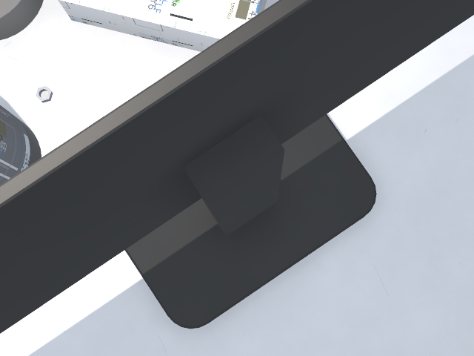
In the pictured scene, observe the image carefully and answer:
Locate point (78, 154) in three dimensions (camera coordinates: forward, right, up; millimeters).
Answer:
(359, -66, 10)

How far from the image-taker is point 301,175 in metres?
0.778

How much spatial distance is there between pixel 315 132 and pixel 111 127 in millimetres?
442

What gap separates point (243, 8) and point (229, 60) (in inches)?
15.47

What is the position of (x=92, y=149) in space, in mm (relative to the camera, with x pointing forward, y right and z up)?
(364, -61, 12)

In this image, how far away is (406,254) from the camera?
0.775 meters

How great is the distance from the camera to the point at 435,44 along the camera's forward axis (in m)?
0.802

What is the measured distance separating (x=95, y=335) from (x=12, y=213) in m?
0.417

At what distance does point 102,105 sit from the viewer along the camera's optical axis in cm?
80.3

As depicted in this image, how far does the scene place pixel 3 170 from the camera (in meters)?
0.703

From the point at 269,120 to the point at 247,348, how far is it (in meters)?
0.285

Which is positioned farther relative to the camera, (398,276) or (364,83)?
(398,276)

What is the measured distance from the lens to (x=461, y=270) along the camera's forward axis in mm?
772

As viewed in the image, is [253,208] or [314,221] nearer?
[253,208]

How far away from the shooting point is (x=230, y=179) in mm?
507

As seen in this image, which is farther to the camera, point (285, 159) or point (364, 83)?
point (285, 159)

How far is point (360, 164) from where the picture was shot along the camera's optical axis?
77.8 cm
